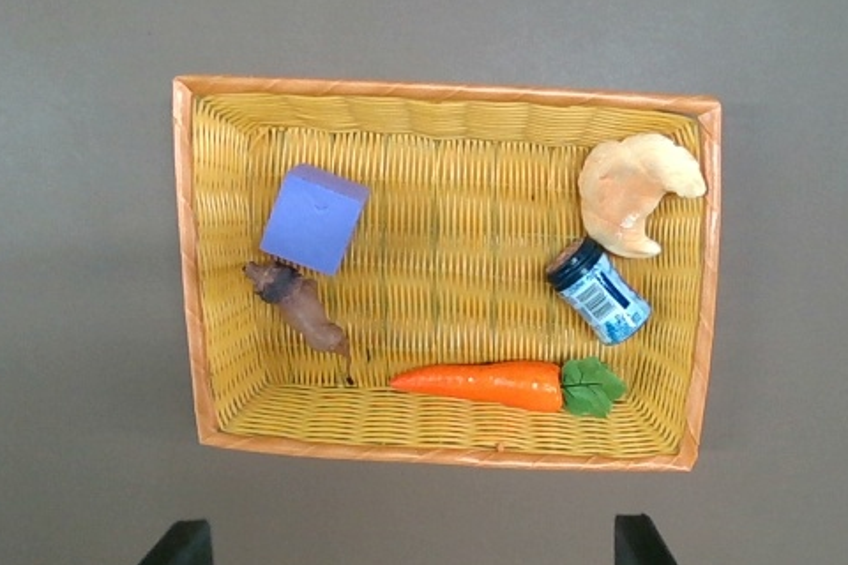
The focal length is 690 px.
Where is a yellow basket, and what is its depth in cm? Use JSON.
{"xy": [467, 168], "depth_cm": 54.9}
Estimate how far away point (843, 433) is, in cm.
58.7
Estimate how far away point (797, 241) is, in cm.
55.8
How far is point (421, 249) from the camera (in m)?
0.561
